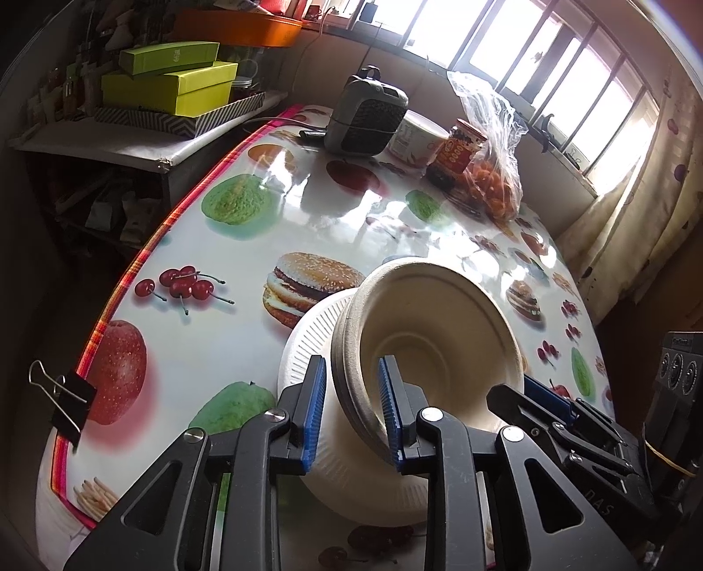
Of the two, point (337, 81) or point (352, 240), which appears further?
point (337, 81)

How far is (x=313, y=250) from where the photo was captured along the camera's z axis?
253 mm

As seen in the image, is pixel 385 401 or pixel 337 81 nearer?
pixel 385 401

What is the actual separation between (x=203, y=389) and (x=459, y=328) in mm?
181

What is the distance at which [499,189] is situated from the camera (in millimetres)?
450

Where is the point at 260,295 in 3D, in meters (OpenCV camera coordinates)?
(-0.071, 0.001, 0.207)

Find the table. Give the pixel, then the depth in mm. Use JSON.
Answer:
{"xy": [246, 245], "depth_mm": 228}

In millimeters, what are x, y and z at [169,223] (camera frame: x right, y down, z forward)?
(-173, -69, 212)

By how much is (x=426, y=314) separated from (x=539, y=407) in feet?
0.322

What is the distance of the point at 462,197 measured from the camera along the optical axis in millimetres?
474

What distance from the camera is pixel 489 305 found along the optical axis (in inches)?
6.71

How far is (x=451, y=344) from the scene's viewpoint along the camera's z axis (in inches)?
7.22

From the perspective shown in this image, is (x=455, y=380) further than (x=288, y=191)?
No

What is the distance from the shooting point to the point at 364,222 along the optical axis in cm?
30.5

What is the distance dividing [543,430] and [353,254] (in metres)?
0.224

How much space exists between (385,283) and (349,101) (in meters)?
0.299

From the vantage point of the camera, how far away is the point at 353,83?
0.286 meters

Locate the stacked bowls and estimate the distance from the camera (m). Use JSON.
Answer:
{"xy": [439, 333], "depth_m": 0.184}

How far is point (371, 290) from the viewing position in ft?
0.449
